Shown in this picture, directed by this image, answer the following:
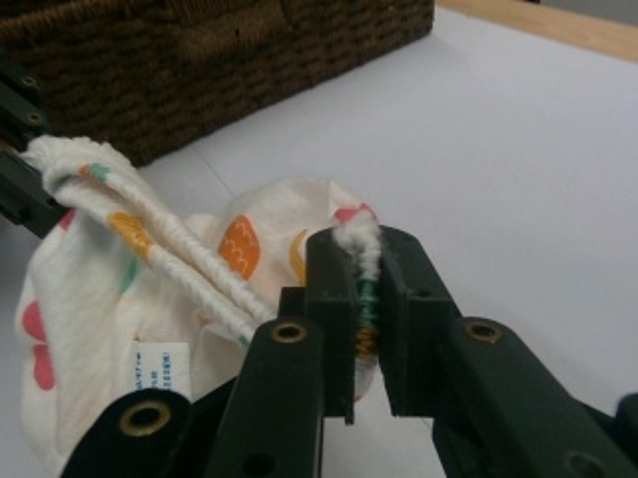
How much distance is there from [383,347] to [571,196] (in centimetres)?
20.4

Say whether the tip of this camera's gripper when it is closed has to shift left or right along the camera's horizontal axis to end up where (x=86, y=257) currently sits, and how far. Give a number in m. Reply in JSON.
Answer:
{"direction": "left", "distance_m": 0.076}

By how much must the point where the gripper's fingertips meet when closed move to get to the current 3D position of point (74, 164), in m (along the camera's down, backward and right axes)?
(-0.032, -0.020, -0.084)

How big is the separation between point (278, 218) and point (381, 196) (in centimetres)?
13.7

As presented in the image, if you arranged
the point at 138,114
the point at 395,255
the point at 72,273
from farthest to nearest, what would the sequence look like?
1. the point at 138,114
2. the point at 72,273
3. the point at 395,255

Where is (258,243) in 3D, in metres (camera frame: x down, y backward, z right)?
(0.002, -0.134, -0.019)

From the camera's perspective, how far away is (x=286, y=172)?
0.299m

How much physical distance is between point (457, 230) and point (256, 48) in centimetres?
20.8

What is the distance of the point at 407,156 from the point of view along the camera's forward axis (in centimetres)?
28.9

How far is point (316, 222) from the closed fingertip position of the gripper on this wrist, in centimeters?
3.5

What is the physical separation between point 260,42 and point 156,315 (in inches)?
10.65

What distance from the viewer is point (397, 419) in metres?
0.176

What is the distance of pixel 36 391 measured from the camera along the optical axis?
12.0 cm

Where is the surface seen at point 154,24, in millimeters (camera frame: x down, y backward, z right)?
(-140, -281, -108)

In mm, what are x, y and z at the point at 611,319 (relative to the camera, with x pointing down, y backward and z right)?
(36, -190, 129)

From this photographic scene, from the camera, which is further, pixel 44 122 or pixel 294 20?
pixel 294 20

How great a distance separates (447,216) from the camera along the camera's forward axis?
24.7 centimetres

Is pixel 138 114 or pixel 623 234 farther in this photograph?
pixel 138 114

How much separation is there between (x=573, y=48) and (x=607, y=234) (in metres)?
0.206

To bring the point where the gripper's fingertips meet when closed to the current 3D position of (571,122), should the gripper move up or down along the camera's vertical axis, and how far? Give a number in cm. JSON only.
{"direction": "up", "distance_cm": 8.6}

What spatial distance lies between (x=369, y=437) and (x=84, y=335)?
4.53 inches

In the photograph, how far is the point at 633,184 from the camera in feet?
0.788

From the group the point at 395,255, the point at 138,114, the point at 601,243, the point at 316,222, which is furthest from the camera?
the point at 138,114

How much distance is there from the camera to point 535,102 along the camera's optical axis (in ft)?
1.007

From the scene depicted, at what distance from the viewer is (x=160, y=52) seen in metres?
0.293

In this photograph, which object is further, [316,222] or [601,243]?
[601,243]

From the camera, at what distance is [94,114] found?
293 millimetres
